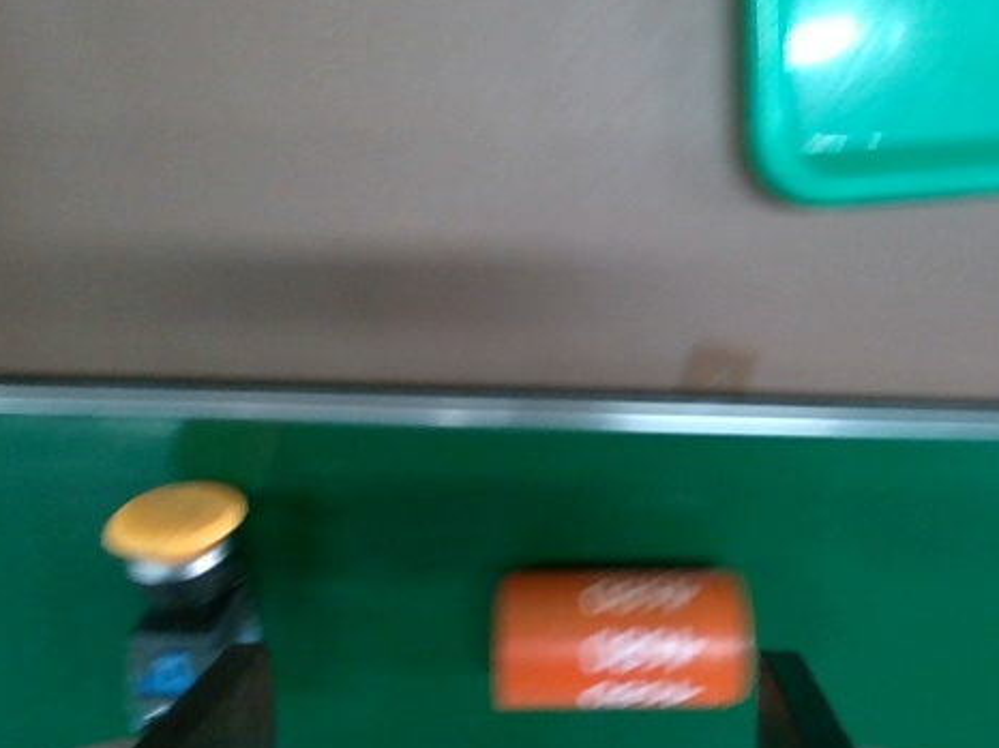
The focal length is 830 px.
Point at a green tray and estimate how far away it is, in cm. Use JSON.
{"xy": [980, 22], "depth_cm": 32.1}
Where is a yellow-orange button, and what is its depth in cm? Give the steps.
Position in the image: (174, 526)
Endpoints: (108, 524), (239, 524)
Size in pixels = 239 − 108 = 131 px
Physical size ≈ 4.1 cm
Distance = focal length × physical size ÷ size in pixels = 830 × 4.1 ÷ 131 = 26.0 cm
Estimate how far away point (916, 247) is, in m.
0.342
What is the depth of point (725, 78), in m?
0.321
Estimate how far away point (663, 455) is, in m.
0.286
